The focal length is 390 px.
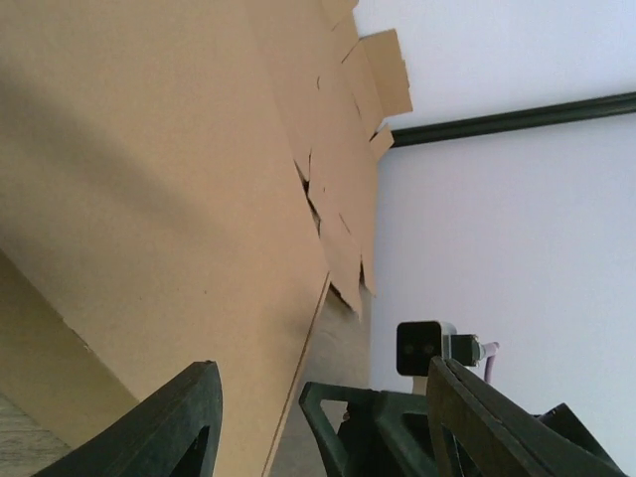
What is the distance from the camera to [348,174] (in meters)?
0.619

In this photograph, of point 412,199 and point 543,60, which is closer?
point 543,60

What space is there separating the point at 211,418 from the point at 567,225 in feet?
2.513

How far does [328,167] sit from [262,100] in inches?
12.05

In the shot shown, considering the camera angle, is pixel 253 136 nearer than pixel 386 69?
Yes

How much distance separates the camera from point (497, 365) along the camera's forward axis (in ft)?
2.107

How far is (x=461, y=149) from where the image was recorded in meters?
0.826

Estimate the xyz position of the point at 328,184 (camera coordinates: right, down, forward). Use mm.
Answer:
(8, -77, 524)

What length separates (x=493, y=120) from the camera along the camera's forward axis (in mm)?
795

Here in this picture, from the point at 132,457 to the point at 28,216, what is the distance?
7.7 centimetres

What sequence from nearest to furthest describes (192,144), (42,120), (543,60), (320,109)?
1. (42,120)
2. (192,144)
3. (320,109)
4. (543,60)

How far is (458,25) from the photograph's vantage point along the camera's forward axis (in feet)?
2.039

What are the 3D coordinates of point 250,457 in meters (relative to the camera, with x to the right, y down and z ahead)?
(-0.036, 0.108, 0.193)

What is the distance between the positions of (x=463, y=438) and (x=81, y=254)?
111mm

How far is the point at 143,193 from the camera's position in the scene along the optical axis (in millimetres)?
138

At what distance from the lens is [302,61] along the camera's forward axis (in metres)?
0.471

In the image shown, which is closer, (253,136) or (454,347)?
(253,136)

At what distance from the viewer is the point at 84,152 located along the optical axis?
4.59 inches

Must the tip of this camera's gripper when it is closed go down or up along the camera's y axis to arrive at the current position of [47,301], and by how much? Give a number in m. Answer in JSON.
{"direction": "up", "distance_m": 0.019}

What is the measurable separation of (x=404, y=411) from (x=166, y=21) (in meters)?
0.220

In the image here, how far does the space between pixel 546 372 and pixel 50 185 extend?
0.703 meters

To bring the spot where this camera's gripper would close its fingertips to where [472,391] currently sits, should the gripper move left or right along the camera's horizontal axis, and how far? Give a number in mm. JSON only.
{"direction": "right", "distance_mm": 28}

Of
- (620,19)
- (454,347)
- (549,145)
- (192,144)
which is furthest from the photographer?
(549,145)

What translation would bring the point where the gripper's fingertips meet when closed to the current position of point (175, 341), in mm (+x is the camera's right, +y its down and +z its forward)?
(-57, 3, 53)

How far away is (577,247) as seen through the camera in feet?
2.201

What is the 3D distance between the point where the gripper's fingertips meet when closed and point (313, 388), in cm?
15.4

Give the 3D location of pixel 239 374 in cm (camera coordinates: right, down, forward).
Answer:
(-4.0, 6.5, 19.0)
